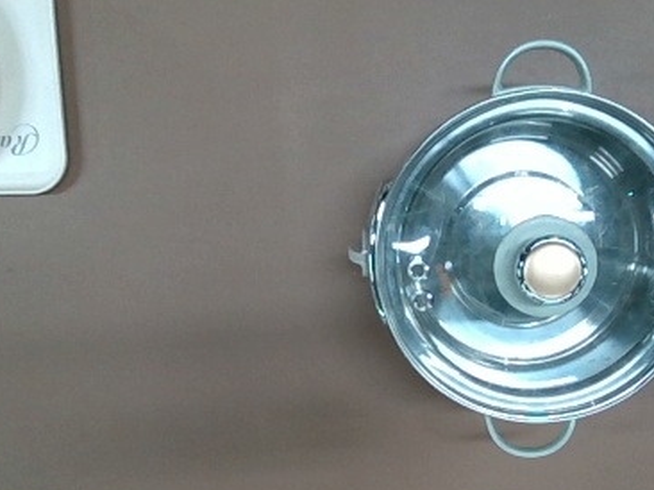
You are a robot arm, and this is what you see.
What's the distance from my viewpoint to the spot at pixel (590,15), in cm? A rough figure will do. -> Approx. 59 cm
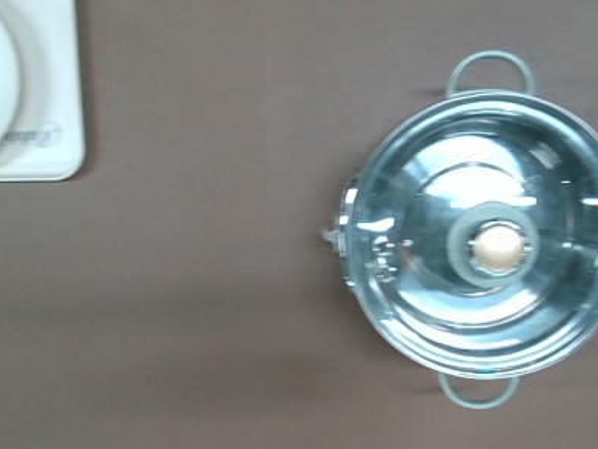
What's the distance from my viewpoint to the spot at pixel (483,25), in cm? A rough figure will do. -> Approx. 60 cm
